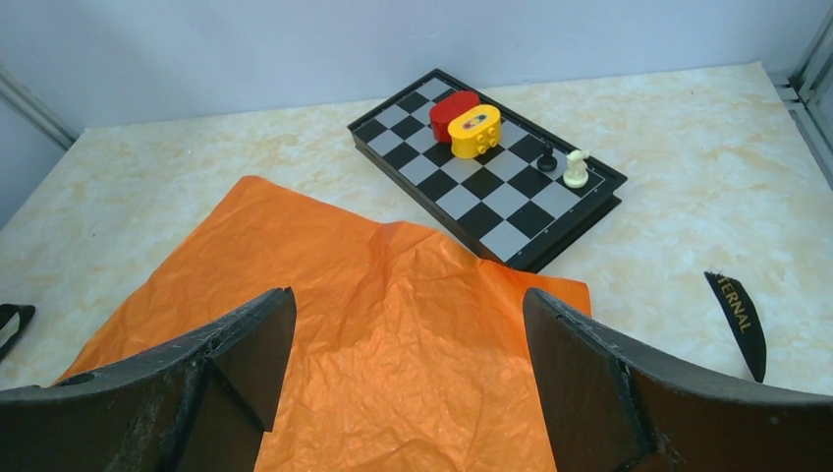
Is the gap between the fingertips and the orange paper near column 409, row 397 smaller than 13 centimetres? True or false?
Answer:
false
